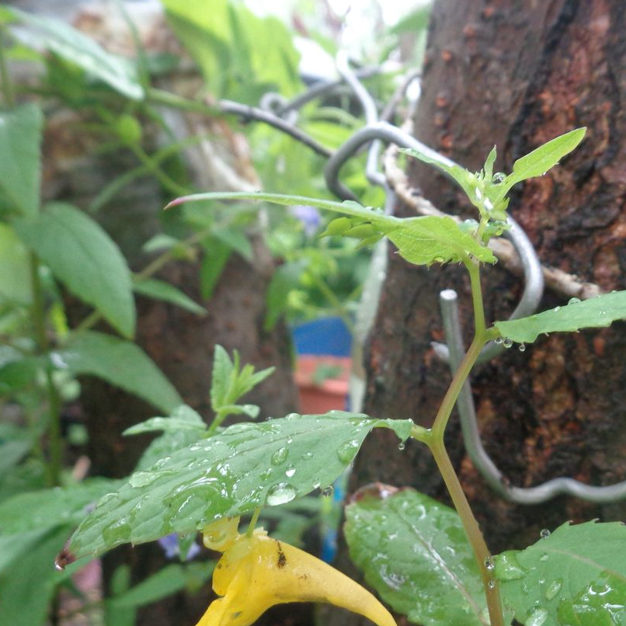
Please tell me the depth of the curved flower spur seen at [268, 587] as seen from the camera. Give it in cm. roughly 12.3 centimetres
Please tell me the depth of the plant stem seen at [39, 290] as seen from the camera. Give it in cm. roughly 26.9 centimetres
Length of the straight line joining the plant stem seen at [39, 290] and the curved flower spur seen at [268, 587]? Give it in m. roughly 0.191 metres
